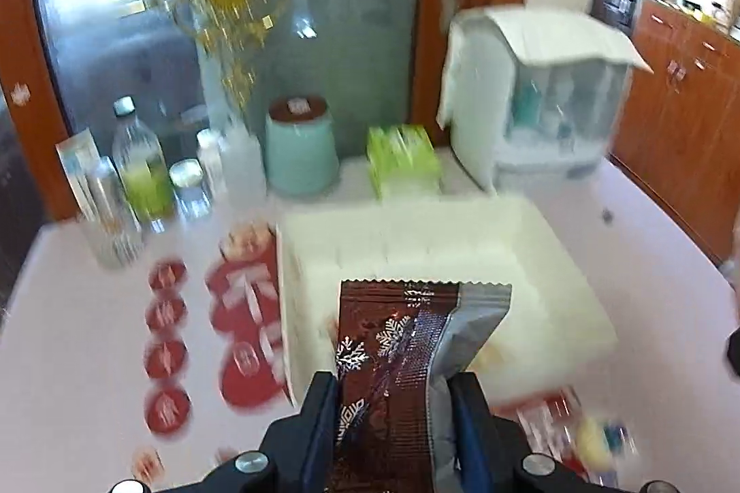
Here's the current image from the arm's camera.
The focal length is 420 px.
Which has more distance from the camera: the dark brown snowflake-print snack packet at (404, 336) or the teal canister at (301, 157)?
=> I'd go with the teal canister.
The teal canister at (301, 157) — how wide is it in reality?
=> Looks like 10.2 centimeters.
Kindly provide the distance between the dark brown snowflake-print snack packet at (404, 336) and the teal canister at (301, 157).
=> roughly 51.6 centimeters
